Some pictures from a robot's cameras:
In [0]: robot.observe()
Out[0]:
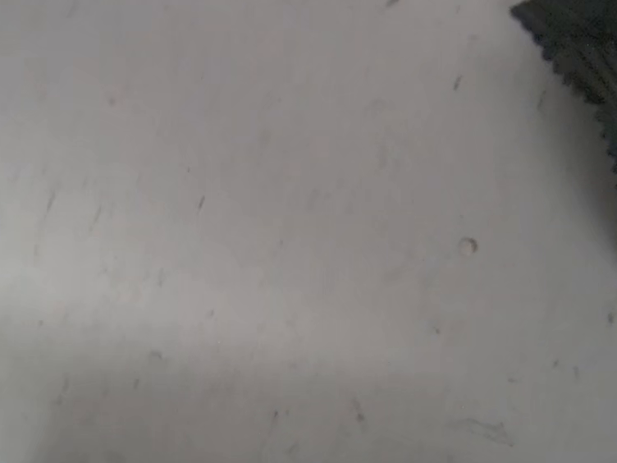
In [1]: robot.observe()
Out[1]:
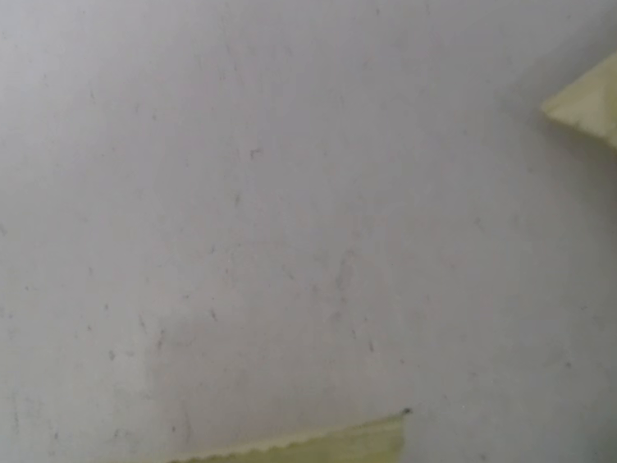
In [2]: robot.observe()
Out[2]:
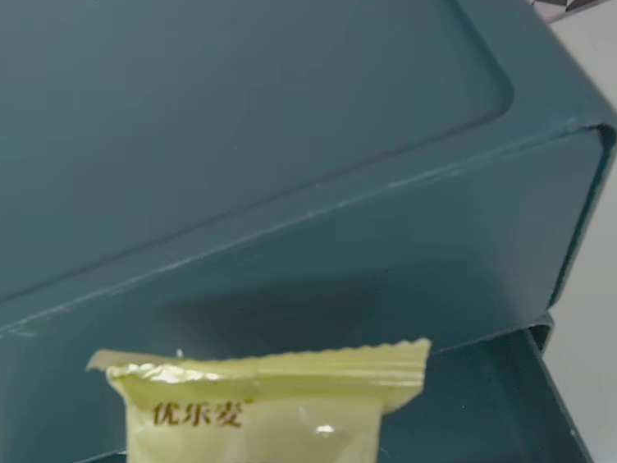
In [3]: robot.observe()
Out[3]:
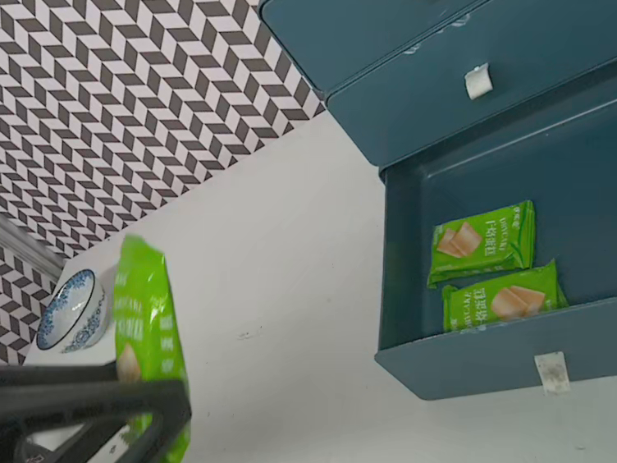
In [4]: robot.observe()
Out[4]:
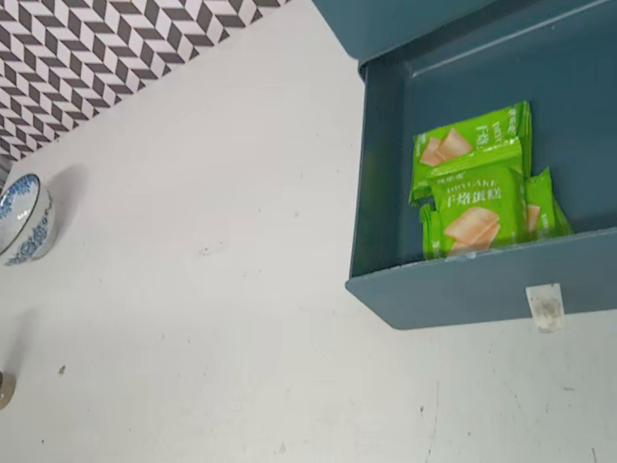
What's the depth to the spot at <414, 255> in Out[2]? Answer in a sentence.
Seen from the camera, the spot at <414, 255> in Out[2] lies at a depth of 119 millimetres.
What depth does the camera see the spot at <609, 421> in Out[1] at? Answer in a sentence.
The distance between the lens and the spot at <609, 421> in Out[1] is 105 millimetres.
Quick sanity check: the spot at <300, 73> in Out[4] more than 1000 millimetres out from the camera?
no
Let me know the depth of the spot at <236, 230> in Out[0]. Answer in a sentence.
The camera sees the spot at <236, 230> in Out[0] at a depth of 107 millimetres.
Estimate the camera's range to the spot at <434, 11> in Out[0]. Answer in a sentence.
The distance from the camera to the spot at <434, 11> in Out[0] is 120 millimetres.
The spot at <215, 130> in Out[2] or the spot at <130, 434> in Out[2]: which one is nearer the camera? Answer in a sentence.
Between the spot at <215, 130> in Out[2] and the spot at <130, 434> in Out[2], the one that comes first in depth is the spot at <130, 434> in Out[2].
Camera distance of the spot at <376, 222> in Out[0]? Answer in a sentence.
The spot at <376, 222> in Out[0] sits 114 millimetres from the camera.
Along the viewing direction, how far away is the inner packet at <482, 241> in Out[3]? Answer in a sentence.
The scene depth at the inner packet at <482, 241> in Out[3] is 407 millimetres.
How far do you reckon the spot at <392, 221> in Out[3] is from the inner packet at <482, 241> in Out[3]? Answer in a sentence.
Between the spot at <392, 221> in Out[3] and the inner packet at <482, 241> in Out[3], the distance is 61 millimetres.
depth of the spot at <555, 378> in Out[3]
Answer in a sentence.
The spot at <555, 378> in Out[3] is at a depth of 327 millimetres.
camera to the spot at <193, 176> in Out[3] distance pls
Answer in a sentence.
The camera is separated from the spot at <193, 176> in Out[3] by 790 millimetres.
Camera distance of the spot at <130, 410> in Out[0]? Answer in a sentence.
The spot at <130, 410> in Out[0] sits 100 millimetres from the camera.
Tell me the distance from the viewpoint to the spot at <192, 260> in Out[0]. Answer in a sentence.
The scene depth at the spot at <192, 260> in Out[0] is 105 millimetres.
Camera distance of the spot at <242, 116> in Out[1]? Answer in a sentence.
The spot at <242, 116> in Out[1] is at a depth of 115 millimetres.
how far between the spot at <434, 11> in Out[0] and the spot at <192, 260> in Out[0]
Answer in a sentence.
The segment joining the spot at <434, 11> in Out[0] and the spot at <192, 260> in Out[0] has a length of 68 millimetres.
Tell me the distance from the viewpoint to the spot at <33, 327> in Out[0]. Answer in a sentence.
The range from the camera to the spot at <33, 327> in Out[0] is 96 millimetres.
